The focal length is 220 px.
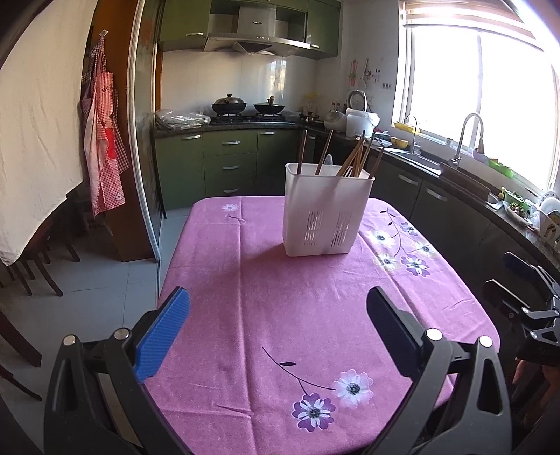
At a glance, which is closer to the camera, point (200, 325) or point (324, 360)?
point (324, 360)

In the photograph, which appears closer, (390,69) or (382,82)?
(390,69)

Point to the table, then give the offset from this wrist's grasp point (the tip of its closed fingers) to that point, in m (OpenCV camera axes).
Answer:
[245, 280], offset (-0.051, 0.048, 0.208)

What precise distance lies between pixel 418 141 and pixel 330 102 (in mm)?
1125

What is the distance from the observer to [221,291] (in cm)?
31.6

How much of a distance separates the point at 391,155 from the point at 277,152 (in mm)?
1129

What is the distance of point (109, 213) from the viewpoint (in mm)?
1044

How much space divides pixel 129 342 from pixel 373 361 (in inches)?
10.86

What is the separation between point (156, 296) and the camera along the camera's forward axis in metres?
1.095

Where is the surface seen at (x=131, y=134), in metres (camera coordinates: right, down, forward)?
(-0.778, -0.507, 0.873)

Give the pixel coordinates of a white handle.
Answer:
[327,162]

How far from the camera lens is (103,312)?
908 millimetres

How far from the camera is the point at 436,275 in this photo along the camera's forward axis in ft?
1.171

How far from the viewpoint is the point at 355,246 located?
1.418 feet

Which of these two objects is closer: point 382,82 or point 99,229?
point 382,82

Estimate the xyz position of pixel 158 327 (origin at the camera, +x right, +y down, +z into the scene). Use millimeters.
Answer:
(-51, 42, 75)

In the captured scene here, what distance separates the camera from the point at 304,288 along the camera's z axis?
1.088 feet

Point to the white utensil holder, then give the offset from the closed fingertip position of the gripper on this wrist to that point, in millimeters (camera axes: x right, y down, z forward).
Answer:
[325, 214], offset (79, -61, 218)

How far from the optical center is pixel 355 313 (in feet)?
0.955

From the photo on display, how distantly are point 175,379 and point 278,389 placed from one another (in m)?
0.122
